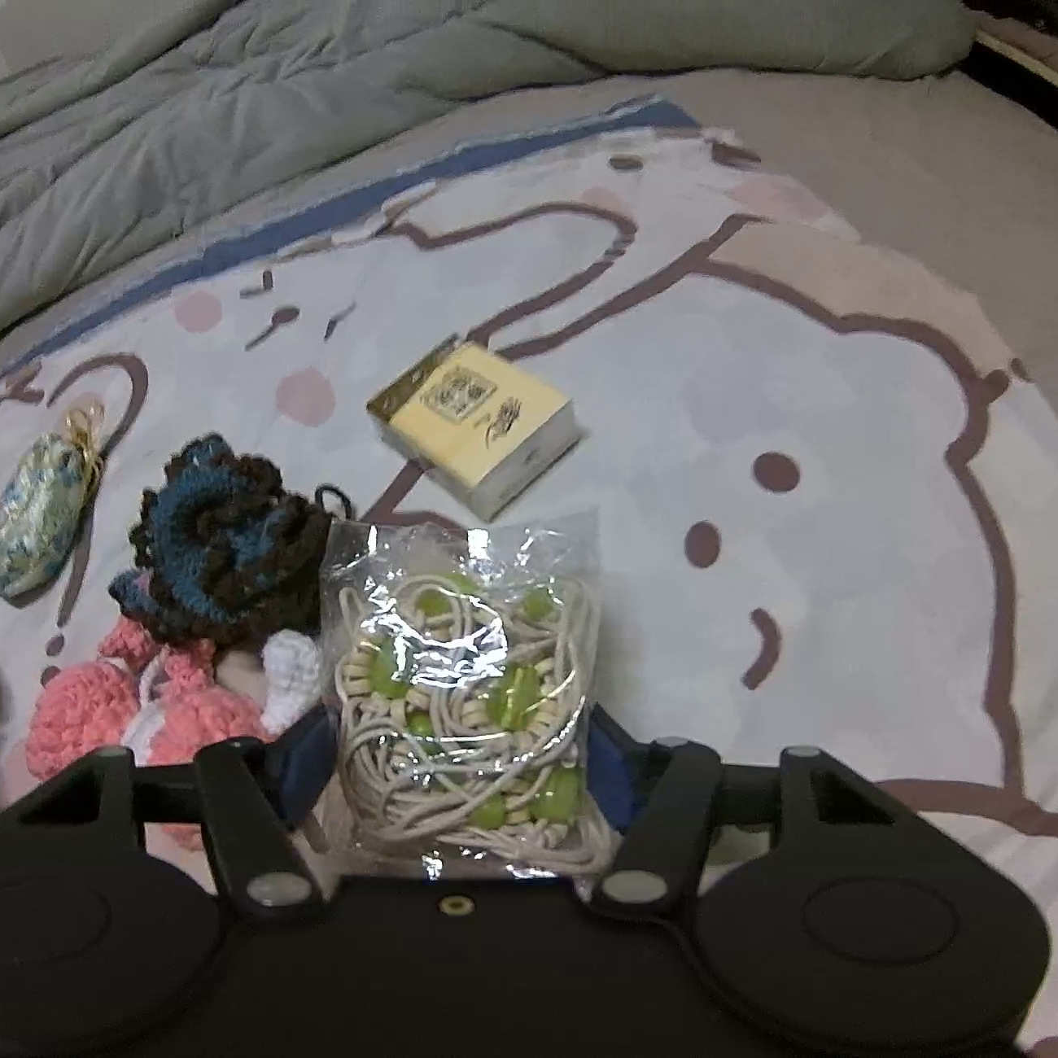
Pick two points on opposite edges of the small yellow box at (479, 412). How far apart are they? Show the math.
Actual size ≈ 5.4 cm
Edge pixels: (429, 474), (516, 368)
Apparent size = √((516 − 429)² + (474 − 368)²) = 137 px
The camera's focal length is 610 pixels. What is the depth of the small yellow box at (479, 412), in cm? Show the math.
Distance from the camera = focal length × actual size / apparent size = 610 × 5.4 / 137 = 24.0 cm
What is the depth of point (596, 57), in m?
0.433
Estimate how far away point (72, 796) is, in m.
0.070
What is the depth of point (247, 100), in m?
0.414
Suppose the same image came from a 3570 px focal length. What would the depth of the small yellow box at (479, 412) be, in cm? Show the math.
Distance from the camera = focal length × actual size / apparent size = 3570 × 5.4 / 137 = 140.7 cm
